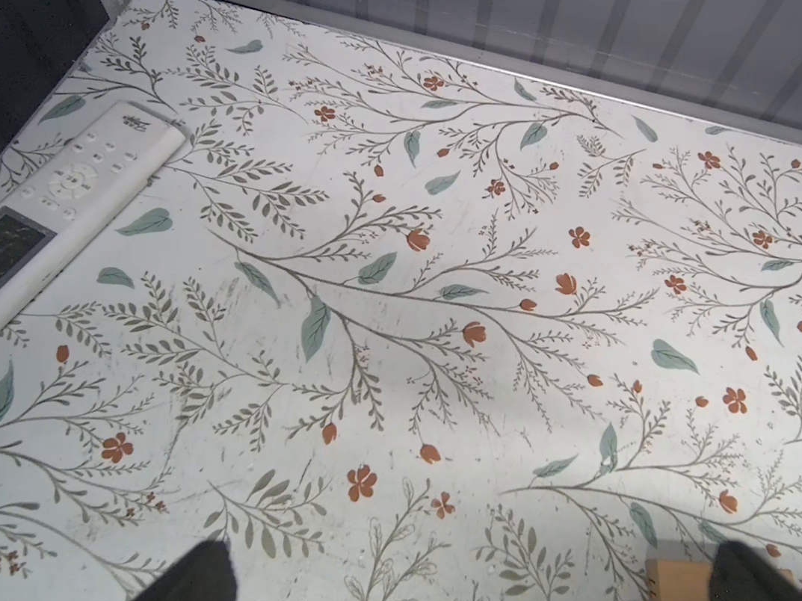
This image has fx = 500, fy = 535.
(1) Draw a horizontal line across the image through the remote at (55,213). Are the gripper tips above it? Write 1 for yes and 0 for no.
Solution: 0
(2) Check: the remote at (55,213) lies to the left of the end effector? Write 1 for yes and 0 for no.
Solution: 1
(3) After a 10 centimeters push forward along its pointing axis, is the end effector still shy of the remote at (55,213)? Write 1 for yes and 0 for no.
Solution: 1
